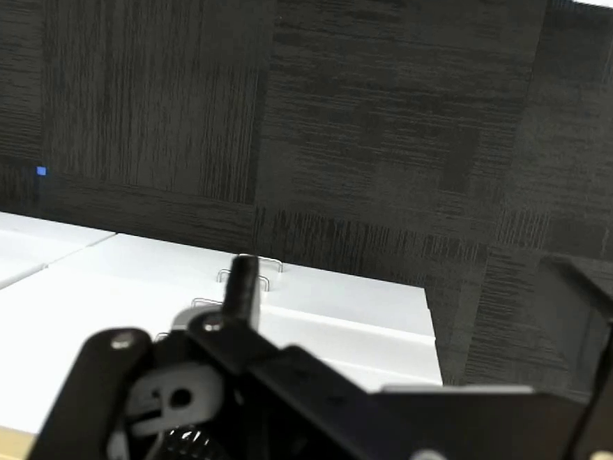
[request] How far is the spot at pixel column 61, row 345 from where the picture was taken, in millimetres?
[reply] 764 mm from the camera.
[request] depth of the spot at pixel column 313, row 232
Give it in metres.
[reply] I'd estimate 1.364 m.
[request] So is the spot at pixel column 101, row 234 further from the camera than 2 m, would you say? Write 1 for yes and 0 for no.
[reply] 0
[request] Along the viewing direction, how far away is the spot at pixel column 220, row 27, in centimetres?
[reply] The camera is 126.9 cm from the spot at pixel column 220, row 27.
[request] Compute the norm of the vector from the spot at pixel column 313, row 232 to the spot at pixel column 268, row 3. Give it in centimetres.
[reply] Around 58.1 cm, point to point.
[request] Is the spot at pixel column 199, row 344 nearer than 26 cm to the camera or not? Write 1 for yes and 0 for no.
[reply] 1
